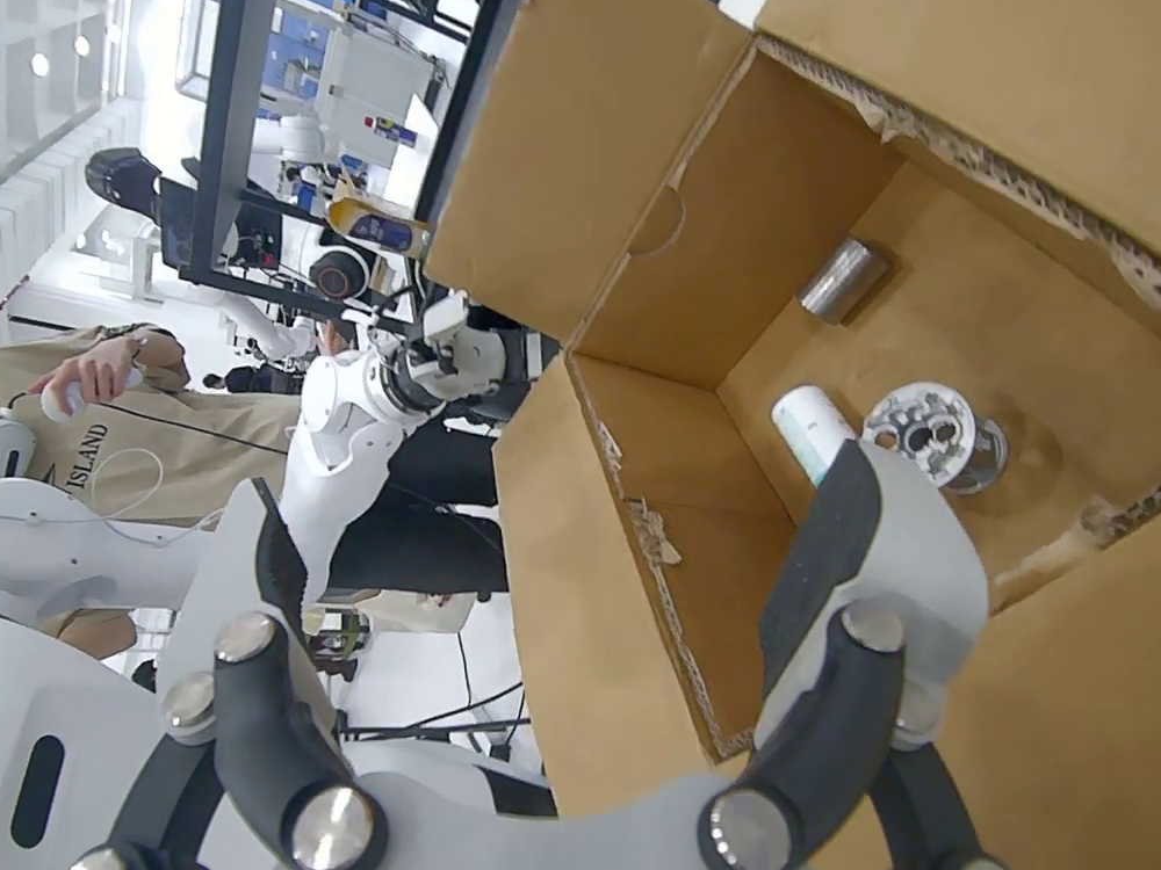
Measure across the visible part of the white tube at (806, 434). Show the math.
Actual size: about 3.8 cm
Endpoints: (789, 448), (837, 411)
Apparent size = sqrt((837 - 789)^2 + (448 - 411)^2) = 61 px
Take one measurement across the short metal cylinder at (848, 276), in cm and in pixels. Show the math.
Actual size: about 5.6 cm
Endpoints: (815, 316), (872, 248)
Apparent size = sqrt((872 - 815)^2 + (316 - 248)^2) = 89 px
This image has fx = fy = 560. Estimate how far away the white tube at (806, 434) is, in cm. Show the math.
Distance from the camera = focal length * actual size / apparent size = 560 * 3.8 / 61 = 34.9 cm
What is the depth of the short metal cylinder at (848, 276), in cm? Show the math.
Distance from the camera = focal length * actual size / apparent size = 560 * 5.6 / 89 = 35.2 cm
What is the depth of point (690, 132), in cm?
33.9
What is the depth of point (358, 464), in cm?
55.6
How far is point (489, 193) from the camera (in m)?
0.35
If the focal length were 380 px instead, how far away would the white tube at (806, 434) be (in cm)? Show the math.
Distance from the camera = focal length * actual size / apparent size = 380 * 3.8 / 61 = 23.7 cm
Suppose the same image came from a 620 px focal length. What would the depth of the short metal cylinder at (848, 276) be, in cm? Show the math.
Distance from the camera = focal length * actual size / apparent size = 620 * 5.6 / 89 = 39.0 cm
